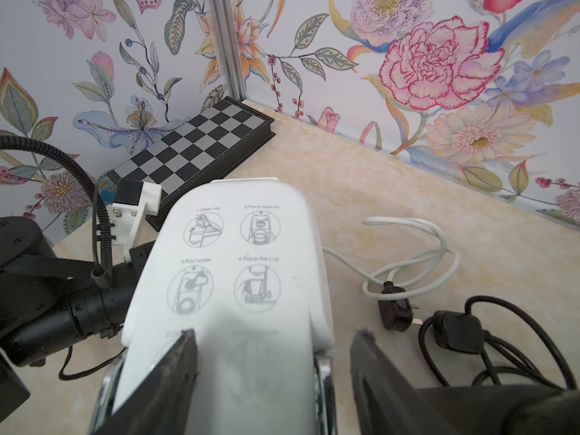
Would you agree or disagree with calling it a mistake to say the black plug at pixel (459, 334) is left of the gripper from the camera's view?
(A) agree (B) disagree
A
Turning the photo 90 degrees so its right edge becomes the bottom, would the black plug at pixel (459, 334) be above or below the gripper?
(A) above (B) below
B
